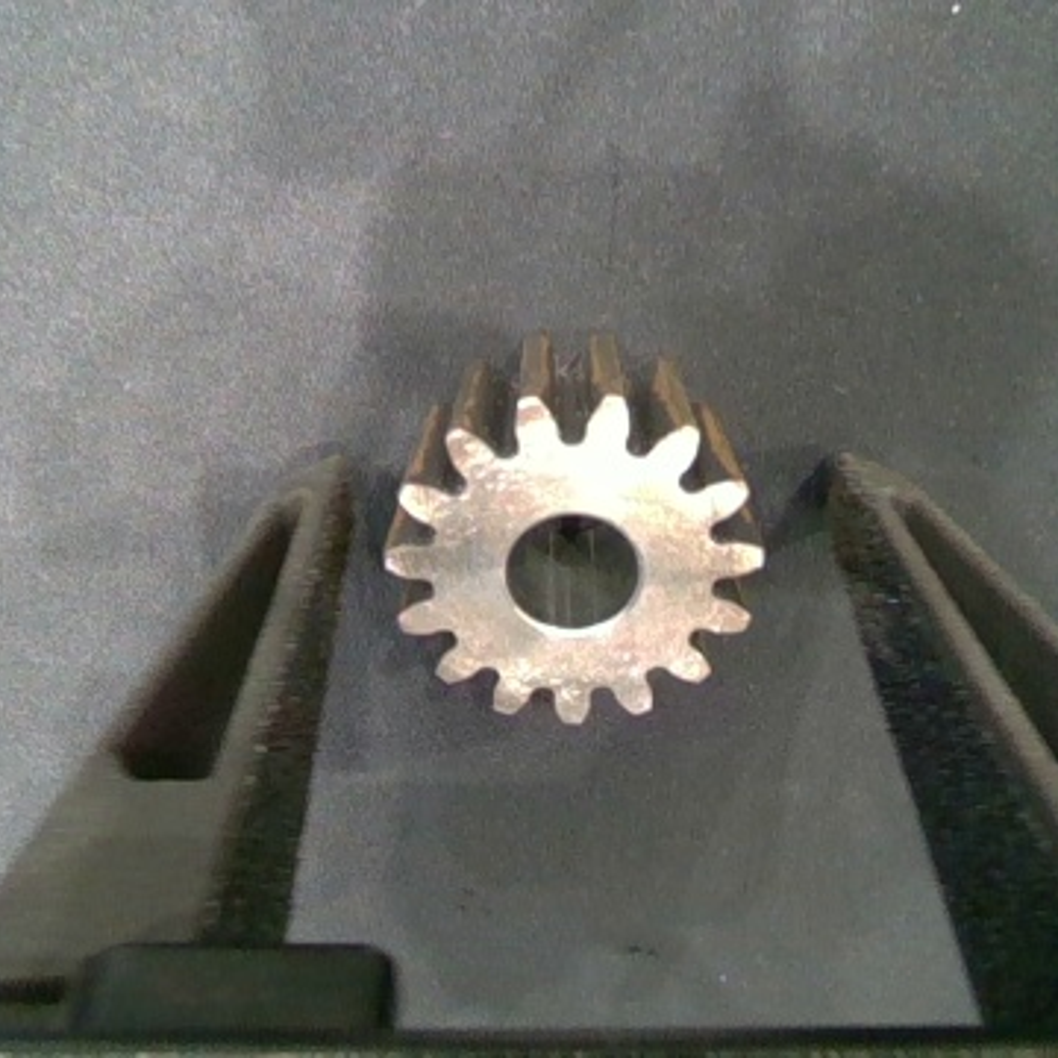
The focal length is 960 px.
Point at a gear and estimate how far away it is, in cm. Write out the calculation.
Pixel: (589, 618)
Opposite edges: (479, 364), (650, 706)
Span in pixels = sqrt((650 - 479)**2 + (706 - 364)**2) = 382 px
Physical span ~ 4.7 cm
Distance = focal length * physical span / span in pixels = 960 * 4.7 / 382 = 11.8 cm
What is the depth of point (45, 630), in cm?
14.5
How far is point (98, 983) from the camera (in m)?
0.061
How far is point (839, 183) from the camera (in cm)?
10.9
